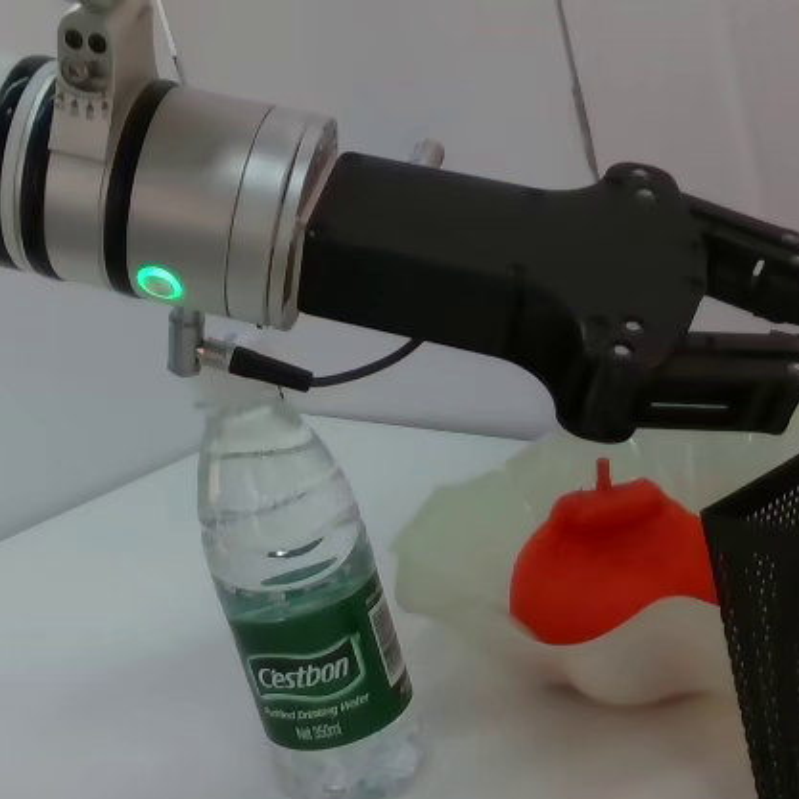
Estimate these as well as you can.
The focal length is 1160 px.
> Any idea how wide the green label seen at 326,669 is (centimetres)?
5.6 cm wide.
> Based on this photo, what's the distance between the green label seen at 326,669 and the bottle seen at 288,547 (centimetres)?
Close to 4.7 cm.
